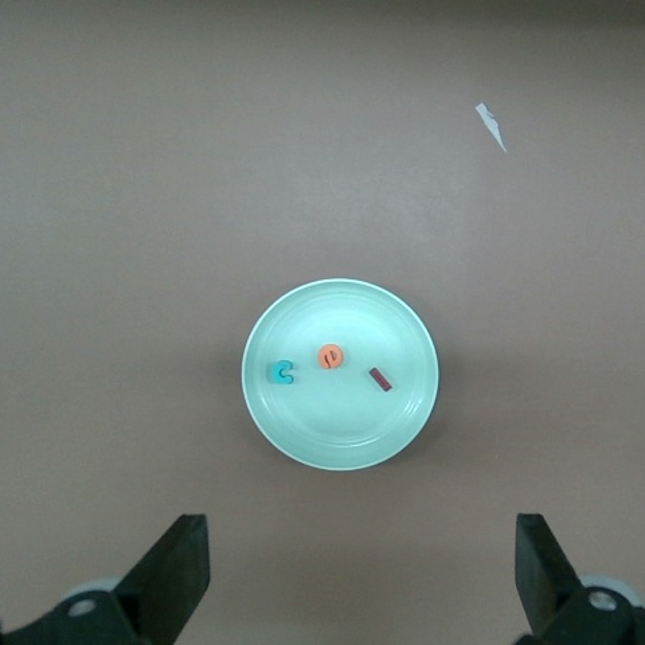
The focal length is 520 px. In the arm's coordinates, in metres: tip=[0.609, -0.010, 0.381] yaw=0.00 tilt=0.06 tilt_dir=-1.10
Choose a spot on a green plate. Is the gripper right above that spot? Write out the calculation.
Green plate: at (333, 419)
Going straight down, the gripper lands at: (376, 335)
Offset right in the image ≈ -0.047 m
Offset up in the image ≈ -0.089 m
Image right, in the arm's axes = (cos(yaw), sin(yaw)) = (cos(0.00), sin(0.00)) = (1.000, 0.000)
Image up, in the arm's axes = (-sin(yaw), cos(yaw)) = (0.000, 1.000)
Move = offset right · image right + offset up · image up = -0.047 · (1.000, 0.000) + (-0.089) · (0.000, 1.000) = (-0.047, -0.089) m
Target = tip + move = (0.609, -0.010) + (-0.047, -0.089) = (0.562, -0.099) m
Length of the move = √((-0.047)² + (-0.089)²) = 0.101 m
Lined up (within 0.02 m)? 0.101 ≥ 0.02, so no
